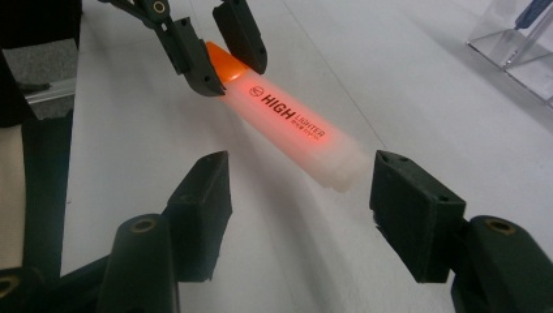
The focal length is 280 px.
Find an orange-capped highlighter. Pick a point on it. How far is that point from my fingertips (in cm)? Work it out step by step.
Where the fingertips would meet: at (298, 177), depth: about 11.2 cm
Orange-capped highlighter: at (324, 150), depth: about 12.0 cm
Ahead = object depth - fingertip depth = 12.0 - 11.2 = 0.8 cm
Right of the fingertips: about 1.2 cm
Down from the fingertips: about -1.1 cm
Straight-line distance = sqrt(ahead^2 + right^2 + down^2) = sqrt(0.8^2 + 1.2^2 + (-1.1)^2) = 1.8 cm
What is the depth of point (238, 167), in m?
0.181
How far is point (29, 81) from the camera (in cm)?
124.5
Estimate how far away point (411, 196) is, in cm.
7.7
